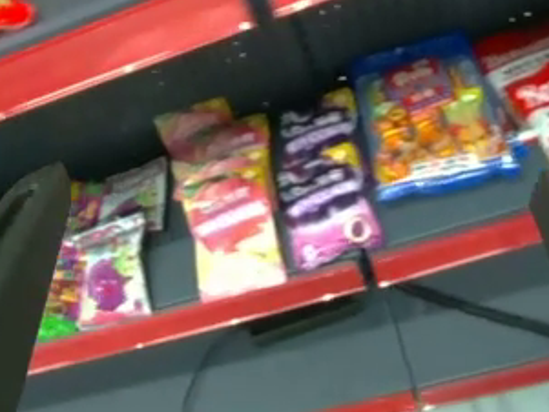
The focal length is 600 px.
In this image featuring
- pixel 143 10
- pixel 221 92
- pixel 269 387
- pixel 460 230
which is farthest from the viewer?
pixel 269 387

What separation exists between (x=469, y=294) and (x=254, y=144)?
48.9cm

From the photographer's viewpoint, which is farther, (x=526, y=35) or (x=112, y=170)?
(x=112, y=170)

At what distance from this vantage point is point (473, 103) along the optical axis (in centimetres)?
74.6

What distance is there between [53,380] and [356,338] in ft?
2.005

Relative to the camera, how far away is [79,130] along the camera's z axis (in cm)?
89.4

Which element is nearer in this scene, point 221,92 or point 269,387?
point 221,92

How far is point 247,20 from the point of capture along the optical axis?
0.412 meters

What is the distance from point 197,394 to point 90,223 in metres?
0.414

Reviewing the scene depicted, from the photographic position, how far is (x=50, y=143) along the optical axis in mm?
906

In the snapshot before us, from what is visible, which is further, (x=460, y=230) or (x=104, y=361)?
(x=104, y=361)

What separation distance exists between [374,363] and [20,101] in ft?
2.569

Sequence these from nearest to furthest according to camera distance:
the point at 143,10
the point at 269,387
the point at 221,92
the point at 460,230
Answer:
1. the point at 143,10
2. the point at 460,230
3. the point at 221,92
4. the point at 269,387

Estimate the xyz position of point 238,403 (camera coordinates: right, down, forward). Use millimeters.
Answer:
(-65, 354, 1068)

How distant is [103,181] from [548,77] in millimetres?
630

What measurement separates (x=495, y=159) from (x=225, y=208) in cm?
32.8

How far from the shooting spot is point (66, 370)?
1.195 metres

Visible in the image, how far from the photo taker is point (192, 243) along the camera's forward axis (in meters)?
0.802

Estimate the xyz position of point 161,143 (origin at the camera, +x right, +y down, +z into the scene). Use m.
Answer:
(-0.174, -0.095, 0.928)

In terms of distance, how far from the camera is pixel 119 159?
94.6 centimetres

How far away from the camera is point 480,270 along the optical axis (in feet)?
3.502

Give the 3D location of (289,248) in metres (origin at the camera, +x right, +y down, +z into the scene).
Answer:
(0.018, 0.054, 0.745)

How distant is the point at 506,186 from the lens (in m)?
0.703
